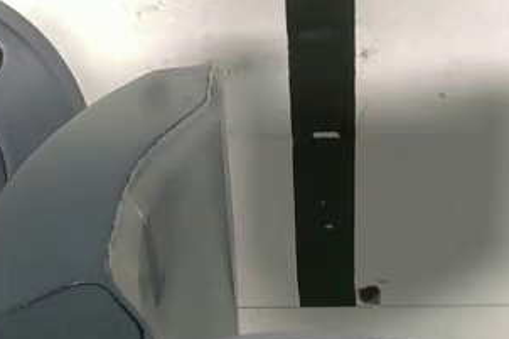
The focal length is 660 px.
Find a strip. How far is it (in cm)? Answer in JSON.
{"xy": [319, 66], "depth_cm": 20.0}
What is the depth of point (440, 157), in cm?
21.0
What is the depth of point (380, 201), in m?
0.218
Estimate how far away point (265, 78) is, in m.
0.203
